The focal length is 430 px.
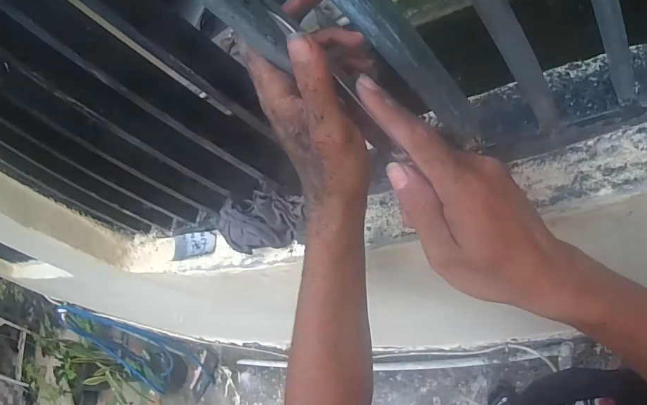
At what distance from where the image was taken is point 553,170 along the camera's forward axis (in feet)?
1.01

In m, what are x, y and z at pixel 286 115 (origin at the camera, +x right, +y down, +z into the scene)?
(-0.023, -0.053, 0.260)

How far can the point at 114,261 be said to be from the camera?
669 mm

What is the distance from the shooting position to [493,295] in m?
0.24

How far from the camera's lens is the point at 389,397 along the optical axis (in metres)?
1.64

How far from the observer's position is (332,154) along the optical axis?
0.25 metres

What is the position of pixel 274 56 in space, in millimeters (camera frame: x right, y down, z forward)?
(-32, -89, 255)

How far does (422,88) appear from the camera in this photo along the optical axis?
0.27m

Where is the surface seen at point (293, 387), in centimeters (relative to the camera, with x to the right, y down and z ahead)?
(-3.0, 16.1, 35.3)

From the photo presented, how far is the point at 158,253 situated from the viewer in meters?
0.64

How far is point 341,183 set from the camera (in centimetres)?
26.8

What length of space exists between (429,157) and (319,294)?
0.471 feet

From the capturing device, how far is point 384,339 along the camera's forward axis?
4.320 feet
